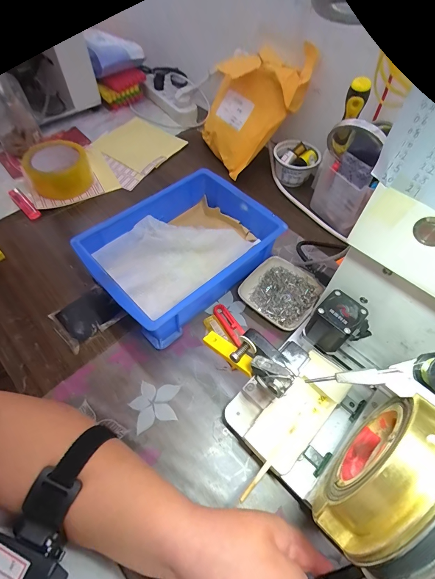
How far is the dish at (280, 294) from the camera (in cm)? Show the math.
Edges: (253, 271), (310, 314)
Real size ≈ 10.1 cm
Apparent size = √((310 − 253)² + (314 − 271)²) = 71 px
Focal length ≈ 300 px
Distance from the camera = focal length × real size ÷ apparent size = 300 × 10.1 ÷ 71 = 42.7 cm
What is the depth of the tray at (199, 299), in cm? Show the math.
Edges: (114, 300), (239, 189)
Real size ≈ 24.1 cm
Apparent size = √((239 − 114)² + (300 − 189)²) = 167 px
Distance from the camera = focal length × real size ÷ apparent size = 300 × 24.1 ÷ 167 = 43.3 cm
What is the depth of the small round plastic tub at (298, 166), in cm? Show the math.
Edges: (273, 160), (321, 160)
Real size ≈ 8.9 cm
Apparent size = 321 − 273 = 48 px
Distance from the camera = focal length × real size ÷ apparent size = 300 × 8.9 ÷ 48 = 55.6 cm
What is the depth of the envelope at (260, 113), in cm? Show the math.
Edges: (309, 42), (212, 153)
Real size ≈ 26.3 cm
Apparent size = √((309 − 212)² + (153 − 42)²) = 147 px
Distance from the camera = focal length × real size ÷ apparent size = 300 × 26.3 ÷ 147 = 53.7 cm
